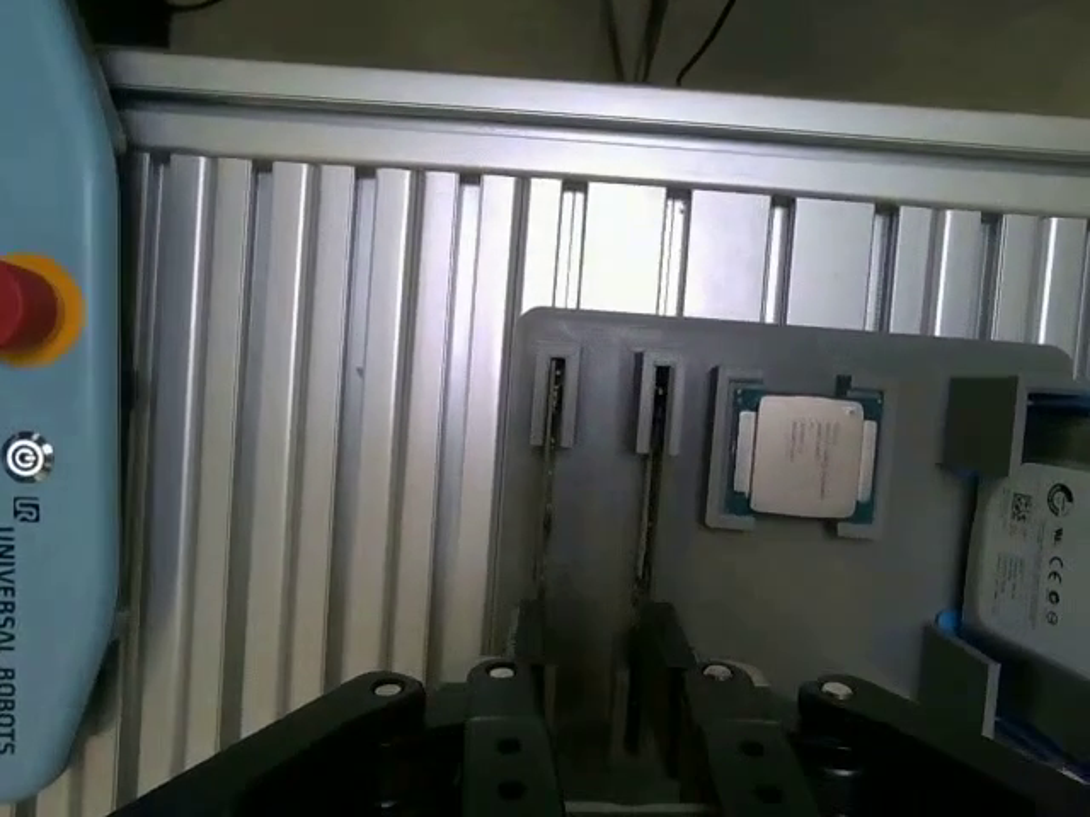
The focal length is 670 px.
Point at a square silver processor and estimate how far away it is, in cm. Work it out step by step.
Position in the image: (804, 468)
Edge pixels: (739, 454), (863, 459)
Size in the image = sqrt((863 - 739)^2 + (459 - 454)^2) = 124 px
Physical size ≈ 4.4 cm
Depth = focal length * physical size / size in the image = 670 * 4.4 / 124 = 23.8 cm
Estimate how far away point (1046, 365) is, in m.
0.248
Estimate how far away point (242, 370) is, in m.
0.263
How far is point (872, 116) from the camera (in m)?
0.253
